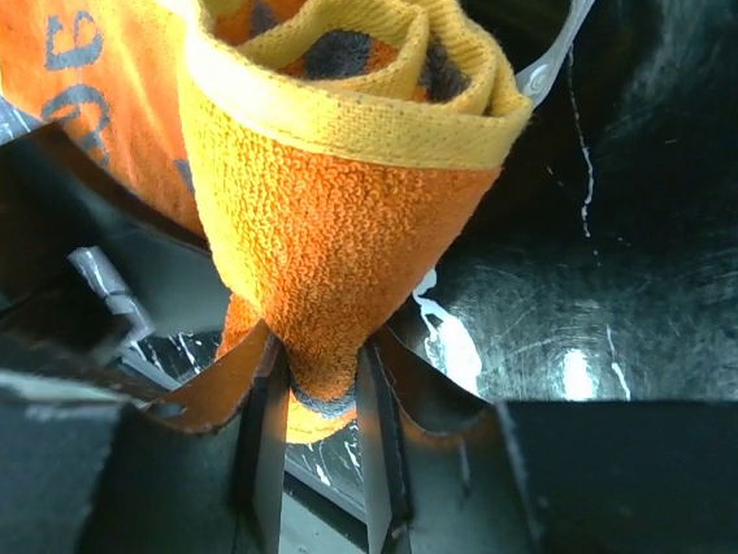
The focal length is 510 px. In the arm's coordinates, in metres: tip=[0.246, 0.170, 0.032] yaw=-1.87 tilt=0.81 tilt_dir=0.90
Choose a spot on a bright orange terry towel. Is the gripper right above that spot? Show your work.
Bright orange terry towel: at (355, 115)
Going straight down, the gripper lands at: (375, 276)
Gap right in the picture ~ 0.032 m, ignoring height (the point only appears left of the landing spot because of the viewpoint)
Gap up in the picture ~ 0.075 m
Picture right, in the arm's axes = (cos(yaw), sin(yaw)) = (cos(-1.87), sin(-1.87)) = (-0.295, -0.956)
Picture up, in the arm's axes = (-sin(yaw), cos(yaw)) = (0.956, -0.295)
Move = gap right * picture right + gap up * picture up = 0.032 * (-0.295, -0.956) + 0.075 * (0.956, -0.295) = (0.062, -0.053) m
Target = tip + move = (0.246, 0.170) + (0.062, -0.053) = (0.308, 0.117) m
Length of the move = sqrt(0.062**2 + (-0.053)**2) = 0.082 m
Lined up (within 0.02 m)? 0.082 >= 0.02, so no
